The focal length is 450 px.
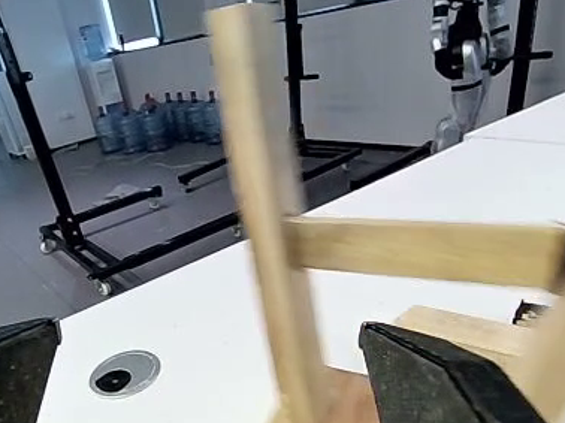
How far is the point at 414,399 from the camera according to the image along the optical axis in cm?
7.5

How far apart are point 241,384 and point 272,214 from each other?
170 millimetres

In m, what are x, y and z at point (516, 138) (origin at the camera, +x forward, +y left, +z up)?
(0.794, -0.357, 0.106)

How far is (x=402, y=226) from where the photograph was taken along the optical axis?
0.192 m

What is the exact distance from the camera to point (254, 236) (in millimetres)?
209

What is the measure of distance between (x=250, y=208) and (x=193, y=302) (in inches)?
9.94

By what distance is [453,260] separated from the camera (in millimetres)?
187

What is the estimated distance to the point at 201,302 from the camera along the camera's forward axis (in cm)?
42.9

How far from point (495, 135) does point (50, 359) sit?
2.781 ft

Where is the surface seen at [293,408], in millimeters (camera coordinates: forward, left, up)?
(230, -7, -104)

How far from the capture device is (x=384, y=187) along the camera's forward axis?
0.668 meters

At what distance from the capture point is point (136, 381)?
328mm

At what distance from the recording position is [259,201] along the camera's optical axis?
0.667ft

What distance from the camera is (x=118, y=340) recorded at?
0.382 metres

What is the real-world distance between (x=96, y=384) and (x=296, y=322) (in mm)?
204

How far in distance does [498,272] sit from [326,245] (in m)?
0.066

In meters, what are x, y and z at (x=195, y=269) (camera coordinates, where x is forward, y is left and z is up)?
(0.496, 0.097, -0.064)
